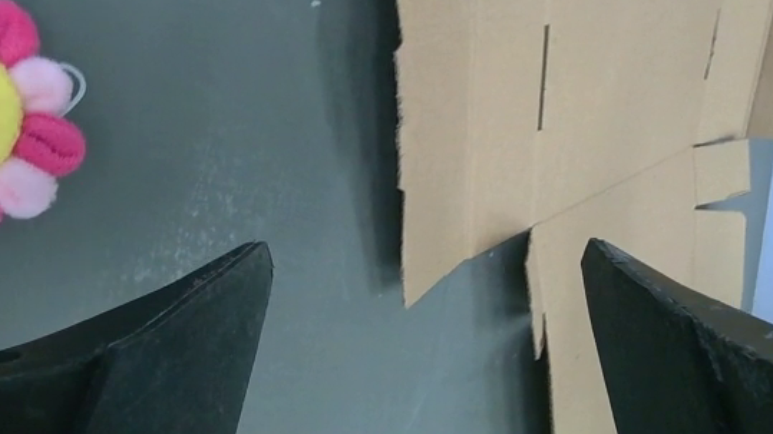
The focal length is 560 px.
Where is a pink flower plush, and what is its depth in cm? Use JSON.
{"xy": [16, 145], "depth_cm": 14.1}
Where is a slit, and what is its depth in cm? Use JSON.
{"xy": [542, 99], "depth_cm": 32.1}
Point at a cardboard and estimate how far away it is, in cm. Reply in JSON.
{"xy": [603, 37], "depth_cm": 35.4}
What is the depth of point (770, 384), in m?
0.067
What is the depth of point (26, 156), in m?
0.143
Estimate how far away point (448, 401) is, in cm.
30.3
